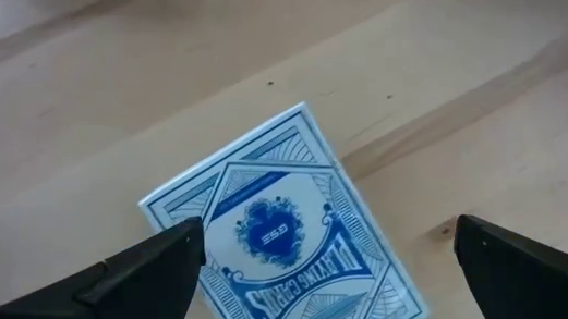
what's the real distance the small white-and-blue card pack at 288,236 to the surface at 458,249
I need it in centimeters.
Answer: about 5.5 centimetres
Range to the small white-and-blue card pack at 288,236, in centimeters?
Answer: about 12.3 centimetres
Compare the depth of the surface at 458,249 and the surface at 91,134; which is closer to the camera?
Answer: the surface at 458,249
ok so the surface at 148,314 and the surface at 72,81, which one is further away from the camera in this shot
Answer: the surface at 72,81
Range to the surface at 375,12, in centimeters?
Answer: about 13.5 centimetres
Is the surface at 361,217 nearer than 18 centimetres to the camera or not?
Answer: yep
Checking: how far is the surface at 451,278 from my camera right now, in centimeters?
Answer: about 14.1 centimetres
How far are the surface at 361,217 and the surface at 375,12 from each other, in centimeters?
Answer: about 7.8 centimetres
